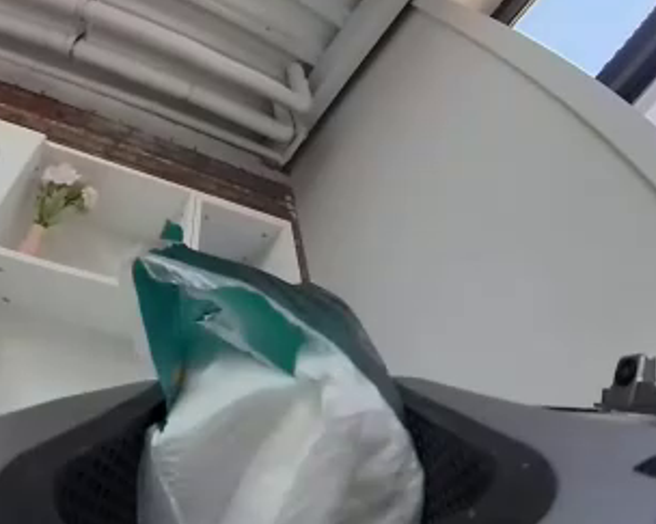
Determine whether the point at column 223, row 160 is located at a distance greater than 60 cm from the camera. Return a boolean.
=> True
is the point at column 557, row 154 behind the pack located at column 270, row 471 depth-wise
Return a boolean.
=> True
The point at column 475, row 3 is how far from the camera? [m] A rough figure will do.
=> About 1.10 m.
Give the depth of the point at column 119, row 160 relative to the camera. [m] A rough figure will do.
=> About 1.04 m.
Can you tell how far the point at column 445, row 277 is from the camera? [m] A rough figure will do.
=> About 0.90 m.
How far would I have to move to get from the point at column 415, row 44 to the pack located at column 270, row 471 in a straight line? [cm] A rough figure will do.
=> About 144 cm.
